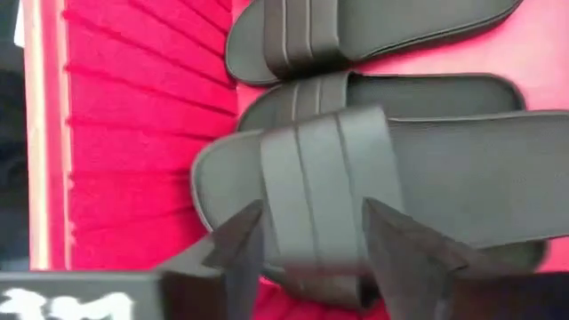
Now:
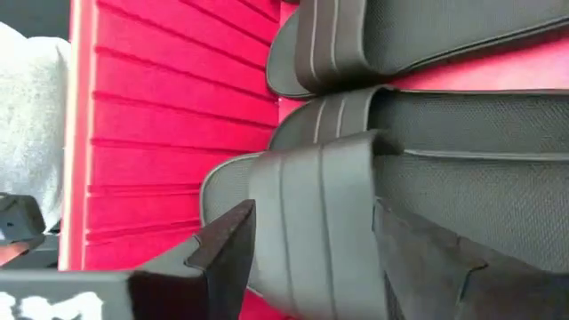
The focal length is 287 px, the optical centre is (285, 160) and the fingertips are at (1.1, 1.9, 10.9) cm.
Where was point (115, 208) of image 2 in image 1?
[98, 196]
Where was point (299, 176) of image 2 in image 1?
[318, 145]
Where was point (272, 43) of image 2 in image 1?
[229, 32]
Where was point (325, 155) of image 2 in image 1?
[343, 121]
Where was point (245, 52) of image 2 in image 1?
[206, 37]
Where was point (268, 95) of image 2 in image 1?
[228, 83]
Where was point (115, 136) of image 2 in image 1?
[91, 115]
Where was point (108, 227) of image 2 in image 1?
[93, 217]
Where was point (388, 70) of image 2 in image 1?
[354, 56]
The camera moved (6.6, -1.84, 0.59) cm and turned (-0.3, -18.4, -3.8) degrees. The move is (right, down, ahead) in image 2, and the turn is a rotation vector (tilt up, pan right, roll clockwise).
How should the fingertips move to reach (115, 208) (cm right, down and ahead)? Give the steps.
Match in image 1: (98, 196)
Lens distortion: small
Without the rotation = (98, 196) rotated by (0.3, 18.4, 3.8) degrees = (208, 182)
Shift in x = 208 − 115 = 93 px
Pixels from centre = 208 − 285 = -77 px
Depth = (focal length × move right − pixels from centre × move ahead) / shift = (287 × 6.6 − (-77) × 0.59) / 93 = (1894.2 − (-45.43)) / 93 = 1939.63 / 93 = 20.9 cm
Right of the camera = (x − centre x) × depth / focal length = (115 − 285) × 20.9 / 287 = -12.4 cm
Down from the camera = (y − centre y) × depth / focal length = (208 − 160) × 20.9 / 287 = 3.5 cm
Offset = (right, down, depth) − fingertips = (-12.4, 3.5, 20.9) − (1.1, 1.9, 10.9) = (-13.5, 1.6, 10.0) cm
Would the fingertips close on that exact spot? no
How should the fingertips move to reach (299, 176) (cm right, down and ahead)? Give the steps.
Match in image 1: (318, 145)
Lens distortion: small
Without the rotation = (318, 145) rotated by (0.3, 18.4, 3.8) degrees = (420, 148)
Shift in x = 420 − 299 = 121 px
Pixels from centre = 420 − 285 = 135 px
Depth = (focal length × move right − pixels from centre × move ahead) / shift = (287 × 6.6 − 135 × 0.59) / 121 = (1894.2 − 79.65) / 121 = 1814.55 / 121 = 15.0 cm
Right of the camera = (x − centre x) × depth / focal length = (299 − 285) × 15.0 / 287 = 0.7 cm
Down from the camera = (y − centre y) × depth / focal length = (176 − 160) × 15.0 / 287 = 0.8 cm
Offset = (right, down, depth) − fingertips = (0.7, 0.8, 15.0) − (1.1, 1.9, 10.9) = (-0.4, -1.1, 4.1) cm
Would the fingertips close on that exact spot? no
